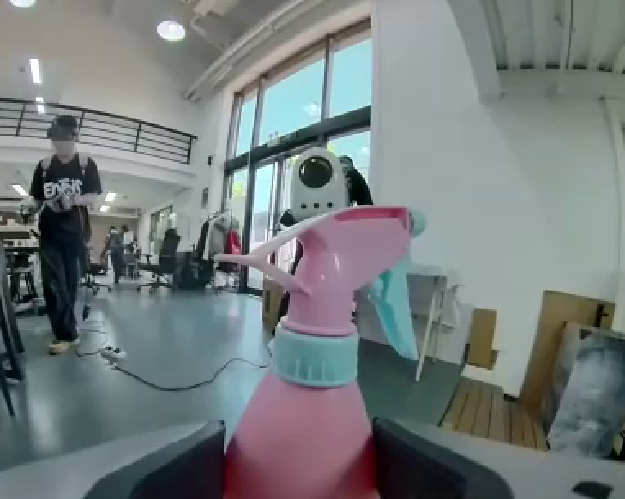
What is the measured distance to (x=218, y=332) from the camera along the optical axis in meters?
2.027

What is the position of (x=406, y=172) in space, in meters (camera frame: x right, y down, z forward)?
(0.926, -0.784, 2.418)

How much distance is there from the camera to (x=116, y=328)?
1.785m

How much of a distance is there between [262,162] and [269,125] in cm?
74.8

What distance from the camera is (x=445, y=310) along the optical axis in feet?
5.786

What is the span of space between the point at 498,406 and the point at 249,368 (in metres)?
1.627

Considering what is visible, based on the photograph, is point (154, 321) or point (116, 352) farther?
point (154, 321)

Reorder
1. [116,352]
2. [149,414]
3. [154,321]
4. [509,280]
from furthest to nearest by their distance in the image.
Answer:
[154,321]
[509,280]
[116,352]
[149,414]

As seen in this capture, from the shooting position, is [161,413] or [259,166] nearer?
[161,413]

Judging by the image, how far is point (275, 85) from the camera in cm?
446.6

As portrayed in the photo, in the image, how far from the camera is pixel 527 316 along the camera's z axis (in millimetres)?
1583

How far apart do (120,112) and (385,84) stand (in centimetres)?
510.5

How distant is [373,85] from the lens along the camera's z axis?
2713 millimetres

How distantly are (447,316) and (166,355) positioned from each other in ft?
6.854

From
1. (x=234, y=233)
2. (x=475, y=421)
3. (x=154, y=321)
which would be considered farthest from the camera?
(x=234, y=233)

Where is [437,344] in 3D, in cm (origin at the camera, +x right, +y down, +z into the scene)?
(104.8, 74.3, 181.4)

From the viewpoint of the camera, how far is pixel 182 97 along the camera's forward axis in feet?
17.166

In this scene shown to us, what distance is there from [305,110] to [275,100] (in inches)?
36.93

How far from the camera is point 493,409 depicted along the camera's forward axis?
1.120 meters

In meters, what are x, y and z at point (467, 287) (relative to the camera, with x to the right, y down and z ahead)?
(1.342, 0.278, 1.945)

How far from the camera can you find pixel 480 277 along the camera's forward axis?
74.10 inches

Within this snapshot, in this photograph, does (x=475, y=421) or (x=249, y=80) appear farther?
(x=249, y=80)

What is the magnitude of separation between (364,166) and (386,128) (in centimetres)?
60.4
